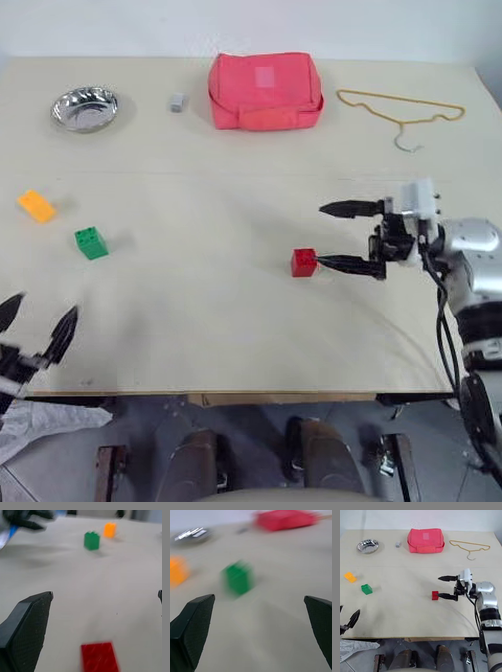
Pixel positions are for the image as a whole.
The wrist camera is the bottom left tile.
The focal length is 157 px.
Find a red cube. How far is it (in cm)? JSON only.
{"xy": [98, 660], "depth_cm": 13.9}
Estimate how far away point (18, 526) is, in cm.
33.6
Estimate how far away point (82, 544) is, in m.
0.451
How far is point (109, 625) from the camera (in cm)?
22.0
